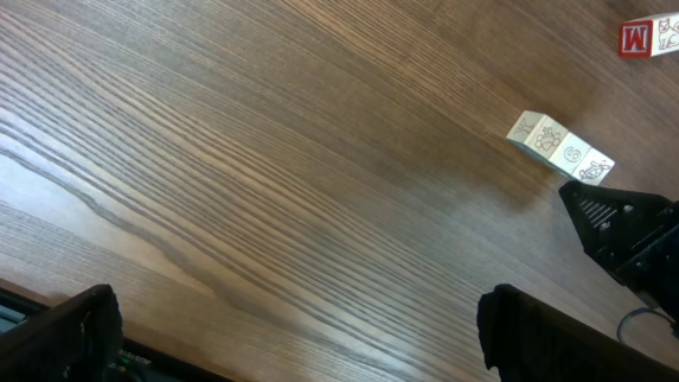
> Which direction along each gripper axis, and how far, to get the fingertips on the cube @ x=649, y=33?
Right: 28.8 centimeters, up: 3.4 centimeters, forward: 26.7 centimeters
